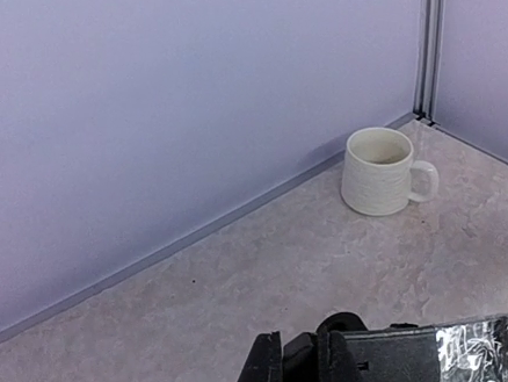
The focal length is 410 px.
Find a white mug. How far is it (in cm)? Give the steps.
Pixel: (386, 180)
Edge pixels: (343, 171), (436, 171)
Size in pixels = 436 − 343 = 93 px
True size ≈ 12.3 cm
Depth = focal length × true size ÷ size in pixels = 410 × 12.3 ÷ 93 = 54.2 cm
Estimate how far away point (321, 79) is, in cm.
60.4
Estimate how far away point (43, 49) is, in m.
0.344
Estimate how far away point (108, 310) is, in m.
0.432
